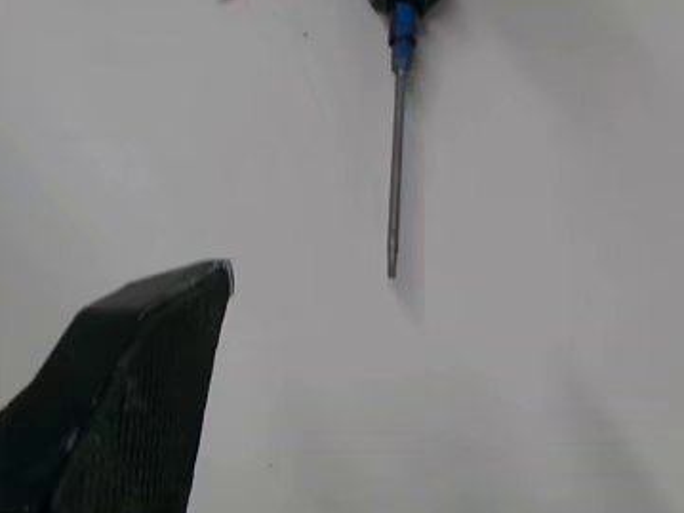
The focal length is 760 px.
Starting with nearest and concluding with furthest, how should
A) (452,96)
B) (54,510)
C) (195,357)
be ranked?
(54,510) → (195,357) → (452,96)

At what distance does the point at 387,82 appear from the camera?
25.8 centimetres

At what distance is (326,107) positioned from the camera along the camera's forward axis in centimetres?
25.2

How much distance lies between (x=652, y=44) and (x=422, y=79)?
0.096 m

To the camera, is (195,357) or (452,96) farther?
(452,96)

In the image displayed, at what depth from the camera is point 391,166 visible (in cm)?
24.0

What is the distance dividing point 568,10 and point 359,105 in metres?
0.096

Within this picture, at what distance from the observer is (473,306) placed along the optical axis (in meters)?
0.229

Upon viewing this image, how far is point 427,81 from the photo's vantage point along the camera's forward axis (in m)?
0.260

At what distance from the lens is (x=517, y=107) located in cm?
25.9

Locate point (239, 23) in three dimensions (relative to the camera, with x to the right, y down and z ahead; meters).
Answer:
(-0.035, -0.082, 0.262)

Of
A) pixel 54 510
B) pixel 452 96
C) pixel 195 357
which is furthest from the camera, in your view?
pixel 452 96

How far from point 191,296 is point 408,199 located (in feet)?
0.518

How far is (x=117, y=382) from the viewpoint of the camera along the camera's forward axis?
70 millimetres

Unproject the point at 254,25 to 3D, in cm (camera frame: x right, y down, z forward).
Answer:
(-3.0, -8.1, 26.3)

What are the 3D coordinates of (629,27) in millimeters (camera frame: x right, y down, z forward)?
(113, -90, 279)

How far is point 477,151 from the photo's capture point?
0.821 ft

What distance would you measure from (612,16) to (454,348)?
0.152 m

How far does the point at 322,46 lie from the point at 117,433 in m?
0.212

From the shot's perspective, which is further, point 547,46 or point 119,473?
point 547,46

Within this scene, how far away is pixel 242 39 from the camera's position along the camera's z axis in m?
0.260

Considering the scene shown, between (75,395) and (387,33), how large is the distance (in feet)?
0.730
